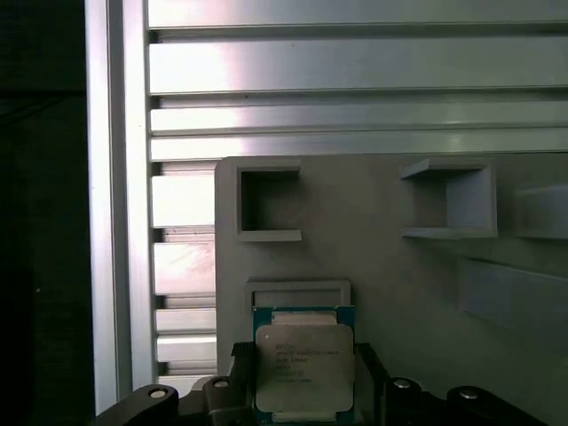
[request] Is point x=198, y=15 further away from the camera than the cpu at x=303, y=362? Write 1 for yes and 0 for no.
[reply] 1
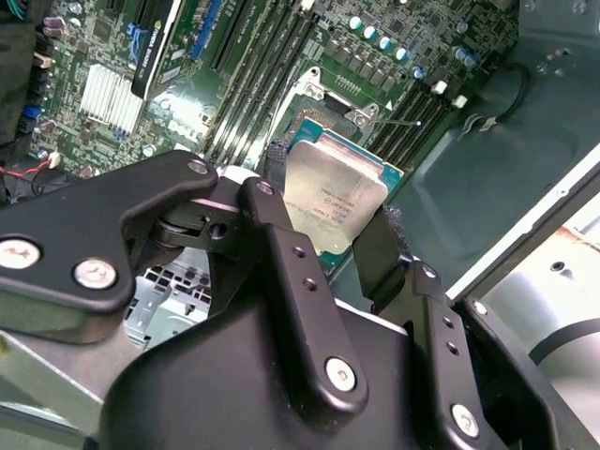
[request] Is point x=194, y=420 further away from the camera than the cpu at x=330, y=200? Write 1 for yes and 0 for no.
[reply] 0
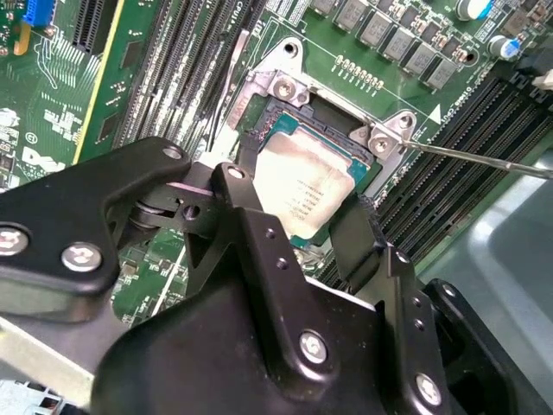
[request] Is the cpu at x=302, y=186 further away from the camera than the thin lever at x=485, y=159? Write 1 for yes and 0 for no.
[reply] 1
